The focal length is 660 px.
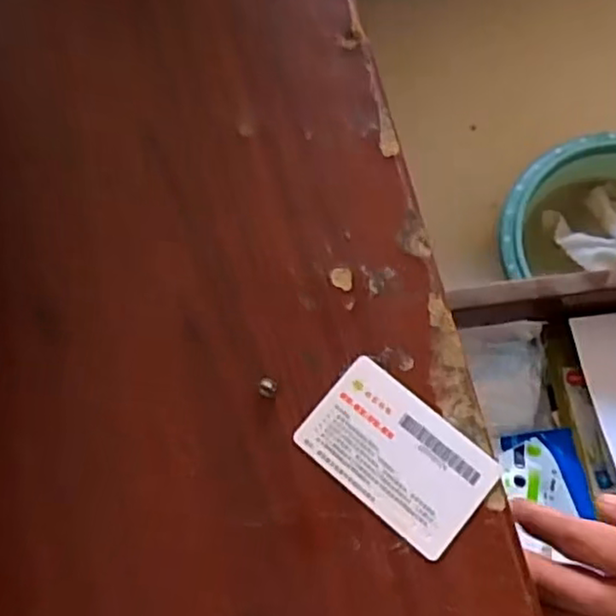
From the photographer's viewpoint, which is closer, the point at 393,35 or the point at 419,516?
the point at 419,516

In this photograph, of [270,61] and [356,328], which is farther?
[270,61]

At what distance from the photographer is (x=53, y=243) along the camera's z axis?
0.346 meters

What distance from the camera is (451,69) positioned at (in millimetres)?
1478

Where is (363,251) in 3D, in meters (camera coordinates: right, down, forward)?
(0.029, -0.029, 0.336)

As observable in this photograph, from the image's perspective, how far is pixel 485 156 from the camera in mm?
1608

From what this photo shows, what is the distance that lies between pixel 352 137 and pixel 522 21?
48.75 inches

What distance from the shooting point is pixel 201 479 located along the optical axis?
1.013 feet

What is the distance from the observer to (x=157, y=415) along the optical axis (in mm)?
317

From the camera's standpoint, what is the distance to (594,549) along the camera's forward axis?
339mm

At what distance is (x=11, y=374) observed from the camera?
0.328 meters

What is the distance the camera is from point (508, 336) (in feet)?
1.593

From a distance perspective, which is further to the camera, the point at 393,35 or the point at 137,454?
the point at 393,35

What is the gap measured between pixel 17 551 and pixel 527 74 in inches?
58.27

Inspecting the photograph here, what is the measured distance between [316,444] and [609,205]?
91.0 cm

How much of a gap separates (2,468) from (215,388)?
10.8 cm

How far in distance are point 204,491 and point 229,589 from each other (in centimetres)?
4.5

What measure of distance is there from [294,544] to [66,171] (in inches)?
9.02

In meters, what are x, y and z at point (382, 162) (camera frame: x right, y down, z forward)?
(0.039, -0.077, 0.347)

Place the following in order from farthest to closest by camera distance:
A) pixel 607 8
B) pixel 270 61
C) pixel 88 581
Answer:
1. pixel 607 8
2. pixel 270 61
3. pixel 88 581

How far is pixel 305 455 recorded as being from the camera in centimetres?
31.2

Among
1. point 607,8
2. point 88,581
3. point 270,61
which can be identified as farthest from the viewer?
point 607,8

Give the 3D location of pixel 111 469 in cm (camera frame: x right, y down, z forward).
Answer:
(-9.3, 7.7, 31.0)
